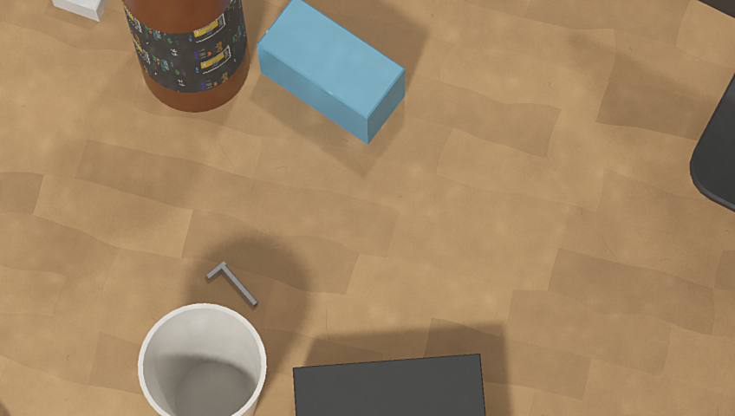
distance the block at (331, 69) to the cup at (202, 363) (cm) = 21
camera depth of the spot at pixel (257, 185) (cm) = 164
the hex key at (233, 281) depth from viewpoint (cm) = 162
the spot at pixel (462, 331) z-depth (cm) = 161
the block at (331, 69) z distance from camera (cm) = 161
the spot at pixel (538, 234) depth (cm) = 163
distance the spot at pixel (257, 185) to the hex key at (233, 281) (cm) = 7
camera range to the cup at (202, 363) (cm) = 160
